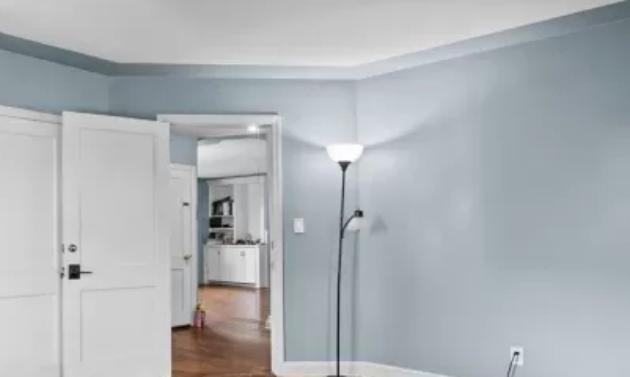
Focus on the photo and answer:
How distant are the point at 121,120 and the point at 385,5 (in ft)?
7.07

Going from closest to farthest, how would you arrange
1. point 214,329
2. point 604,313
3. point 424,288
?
point 604,313 < point 424,288 < point 214,329

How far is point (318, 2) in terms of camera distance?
361 cm

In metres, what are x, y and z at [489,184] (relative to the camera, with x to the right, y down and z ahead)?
(1.23, -0.01, 4.55)

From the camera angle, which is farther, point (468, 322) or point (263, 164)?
point (263, 164)

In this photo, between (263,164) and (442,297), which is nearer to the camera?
(442,297)

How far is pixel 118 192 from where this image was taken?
14.6ft

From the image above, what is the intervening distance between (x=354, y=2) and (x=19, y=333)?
316 centimetres

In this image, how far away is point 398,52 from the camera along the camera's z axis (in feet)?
15.4

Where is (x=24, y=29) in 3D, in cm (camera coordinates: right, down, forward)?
(-192, -106, 369)

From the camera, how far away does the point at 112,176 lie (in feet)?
14.5

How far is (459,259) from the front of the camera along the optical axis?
461cm

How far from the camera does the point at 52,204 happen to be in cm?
415

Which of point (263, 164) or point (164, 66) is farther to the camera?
point (263, 164)

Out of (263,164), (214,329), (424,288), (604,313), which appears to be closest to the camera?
(604,313)

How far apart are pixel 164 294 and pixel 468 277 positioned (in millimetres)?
2391

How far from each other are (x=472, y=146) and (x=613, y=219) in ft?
3.46

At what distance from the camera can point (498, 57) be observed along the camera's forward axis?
4.60 m

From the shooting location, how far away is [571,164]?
13.9 ft

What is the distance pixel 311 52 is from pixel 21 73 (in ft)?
7.16

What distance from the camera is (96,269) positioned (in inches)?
168

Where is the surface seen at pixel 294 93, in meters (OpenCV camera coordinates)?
(-0.20, -0.81, 5.15)

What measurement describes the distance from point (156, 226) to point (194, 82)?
1288 millimetres
